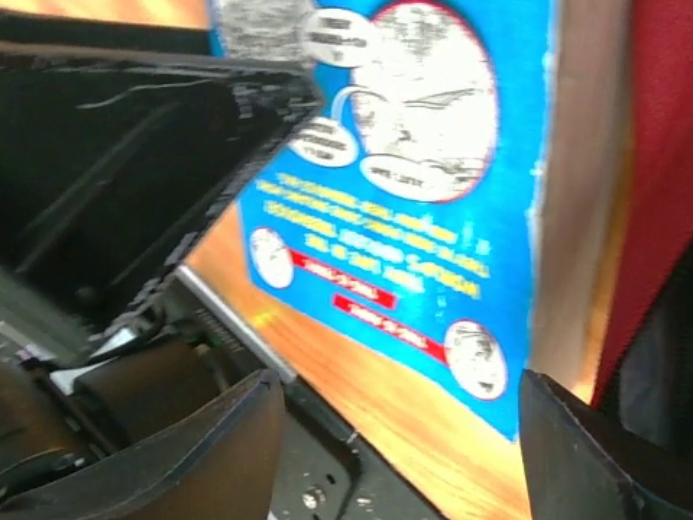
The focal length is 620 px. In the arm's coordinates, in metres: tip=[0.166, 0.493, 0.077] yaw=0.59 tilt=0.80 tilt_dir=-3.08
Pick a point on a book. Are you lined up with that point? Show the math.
Book: pixel (428, 186)
Spot straight below the gripper: (456, 335)
Offset right in the picture: about -0.011 m
Offset up in the picture: about 0.040 m
Picture right, in the arm's axes = (cos(yaw), sin(yaw)) = (cos(0.59), sin(0.59)) = (0.831, 0.556)
Picture up, in the arm's axes = (-sin(yaw), cos(yaw)) = (-0.556, 0.831)
Move = offset right * picture right + offset up * picture up = -0.011 * (0.831, 0.556) + 0.040 * (-0.556, 0.831) = (-0.031, 0.027) m
New position = tip + move = (0.166, 0.493) + (-0.031, 0.027) = (0.135, 0.520) m
Distance to move = sqrt((-0.031)^2 + 0.027^2) = 0.041 m
Lined up (within 0.02 m)? 0.041 >= 0.02, so no
